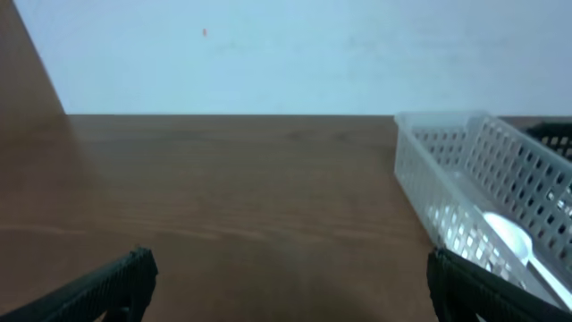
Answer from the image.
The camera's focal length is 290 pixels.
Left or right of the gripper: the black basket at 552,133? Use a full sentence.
From the hand's current position, the black basket at 552,133 is to the right.
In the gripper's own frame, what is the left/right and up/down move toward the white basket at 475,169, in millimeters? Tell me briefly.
Shift 258 mm right and 112 mm down.
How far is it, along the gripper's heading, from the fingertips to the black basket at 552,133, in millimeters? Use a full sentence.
The fingertips would come level with the black basket at 552,133 after a forward move of 266 mm.
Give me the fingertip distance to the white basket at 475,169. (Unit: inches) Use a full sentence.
The white basket at 475,169 sits 15.7 in from the gripper's fingertips.
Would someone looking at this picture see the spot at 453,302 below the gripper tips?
Yes.
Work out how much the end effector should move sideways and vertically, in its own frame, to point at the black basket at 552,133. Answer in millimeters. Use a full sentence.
It's 330 mm right and 54 mm down in the gripper's frame.
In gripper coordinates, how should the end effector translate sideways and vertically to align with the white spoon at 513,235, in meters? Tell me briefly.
Move the gripper 0.233 m right and 0.126 m down.
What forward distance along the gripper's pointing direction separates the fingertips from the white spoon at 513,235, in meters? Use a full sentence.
Measured along the approach axis, the fingertips are short of the white spoon at 513,235 by 0.162 m.
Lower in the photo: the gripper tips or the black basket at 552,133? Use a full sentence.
In the photo, the gripper tips appear lower than the black basket at 552,133.
